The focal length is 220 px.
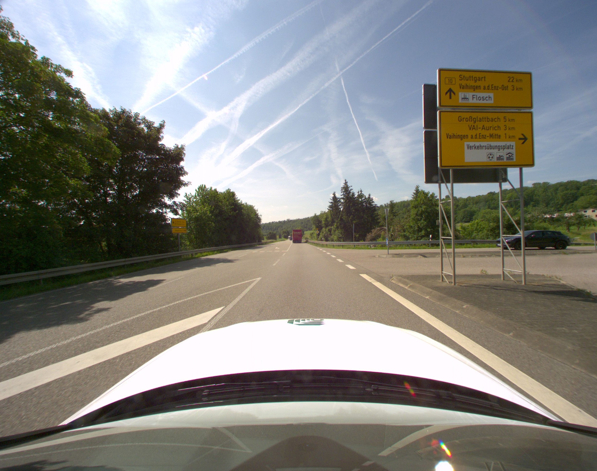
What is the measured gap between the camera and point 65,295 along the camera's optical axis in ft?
22.4

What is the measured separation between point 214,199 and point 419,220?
2984 centimetres

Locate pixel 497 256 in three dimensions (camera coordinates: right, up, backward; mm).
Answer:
(12278, -1371, -14109)

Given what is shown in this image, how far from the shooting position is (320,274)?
8.58 meters

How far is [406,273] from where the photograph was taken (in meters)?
8.57

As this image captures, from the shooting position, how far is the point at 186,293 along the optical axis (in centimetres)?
611

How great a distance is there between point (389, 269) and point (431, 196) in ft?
77.7

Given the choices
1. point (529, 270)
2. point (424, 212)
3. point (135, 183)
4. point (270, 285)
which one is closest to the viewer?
point (270, 285)

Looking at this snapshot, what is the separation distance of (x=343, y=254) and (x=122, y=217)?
15903 millimetres

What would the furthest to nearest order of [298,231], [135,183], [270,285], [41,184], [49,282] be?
[298,231] > [135,183] > [41,184] > [49,282] > [270,285]

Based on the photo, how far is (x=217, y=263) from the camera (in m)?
13.3

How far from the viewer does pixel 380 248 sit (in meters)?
23.8

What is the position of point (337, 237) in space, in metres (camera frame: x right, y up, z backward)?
(6.72, -0.70, -42.71)

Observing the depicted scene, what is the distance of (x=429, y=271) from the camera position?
9.01m

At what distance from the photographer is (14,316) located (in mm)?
4846

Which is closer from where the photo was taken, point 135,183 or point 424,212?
point 135,183

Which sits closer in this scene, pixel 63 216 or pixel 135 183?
pixel 63 216

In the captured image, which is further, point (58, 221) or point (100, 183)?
point (100, 183)

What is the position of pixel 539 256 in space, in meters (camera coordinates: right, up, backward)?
(14.37, -1.34, -13.54)

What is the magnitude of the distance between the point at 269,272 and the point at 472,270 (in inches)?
326

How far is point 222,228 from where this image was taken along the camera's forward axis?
114ft

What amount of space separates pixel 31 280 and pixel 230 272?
21.9 ft

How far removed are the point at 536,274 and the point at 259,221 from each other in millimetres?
58706
